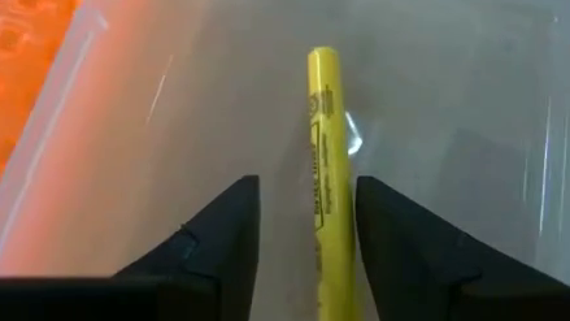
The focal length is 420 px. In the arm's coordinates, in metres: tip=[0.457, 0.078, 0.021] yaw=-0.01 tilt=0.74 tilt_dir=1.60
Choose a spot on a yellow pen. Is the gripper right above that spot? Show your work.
Yellow pen: pixel (327, 169)
Going straight down, the gripper lands at: (314, 199)
Error right in the image ≈ 0.004 m
Error up in the image ≈ 0.007 m
Image right, in the arm's axes = (cos(yaw), sin(yaw)) = (cos(-0.01), sin(-0.01)) = (1.000, -0.010)
Image up, in the arm's axes = (-sin(yaw), cos(yaw)) = (0.010, 1.000)
Move = error right × image right + error up × image up = 0.004 × (1.000, -0.010) + 0.007 × (0.010, 1.000) = (0.004, 0.007) m
Goal = tip + move = (0.457, 0.078) + (0.004, 0.007) = (0.461, 0.085) m
Distance to move = √(0.004² + 0.007²) = 0.008 m
Lined up (within 0.02 m)? 0.008 < 0.02, so yes
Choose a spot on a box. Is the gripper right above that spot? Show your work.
Box: pixel (468, 43)
Going straight down, the gripper lands at: (314, 199)
Error right in the image ≈ 0.052 m
Error up in the image ≈ 0.053 m
Image right, in the arm's axes = (cos(yaw), sin(yaw)) = (cos(-0.01), sin(-0.01)) = (1.000, -0.010)
Image up, in the arm's axes = (-sin(yaw), cos(yaw)) = (0.010, 1.000)
Move = error right × image right + error up × image up = 0.052 × (1.000, -0.010) + 0.053 × (0.010, 1.000) = (0.053, 0.052) m
Goal = tip + move = (0.457, 0.078) + (0.053, 0.052) = (0.510, 0.130) m
Distance to move = √(0.053² + 0.052²) = 0.074 m
Lined up (within 0.02 m)? 0.074 ≥ 0.02, so no
